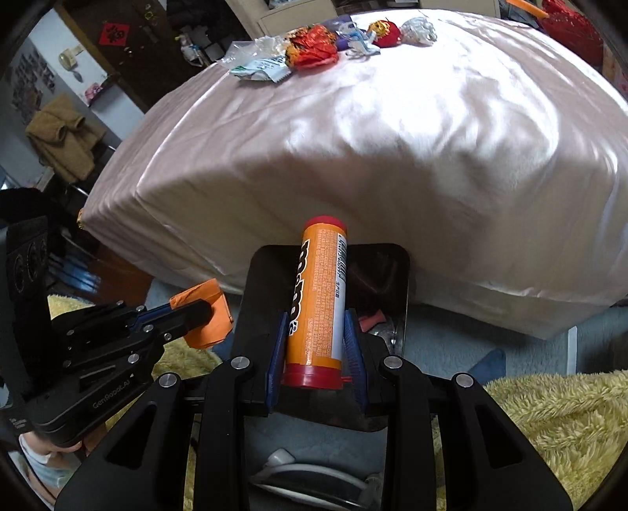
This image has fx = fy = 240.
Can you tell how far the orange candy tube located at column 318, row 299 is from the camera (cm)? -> 11.5 cm
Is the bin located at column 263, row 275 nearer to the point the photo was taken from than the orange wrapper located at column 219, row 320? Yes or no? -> no
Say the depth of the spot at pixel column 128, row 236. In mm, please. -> 322 mm
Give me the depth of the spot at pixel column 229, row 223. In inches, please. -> 9.2 in
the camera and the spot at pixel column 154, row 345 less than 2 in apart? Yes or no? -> no
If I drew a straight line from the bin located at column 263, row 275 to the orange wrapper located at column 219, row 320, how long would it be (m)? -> 0.151 m
